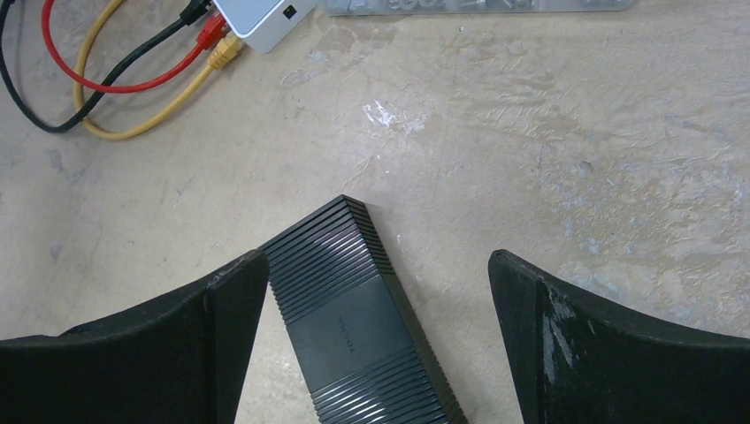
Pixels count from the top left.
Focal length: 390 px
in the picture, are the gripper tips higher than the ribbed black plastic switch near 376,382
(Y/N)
Y
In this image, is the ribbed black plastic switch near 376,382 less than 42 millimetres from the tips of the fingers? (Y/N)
N
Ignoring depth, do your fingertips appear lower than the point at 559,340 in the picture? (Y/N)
N
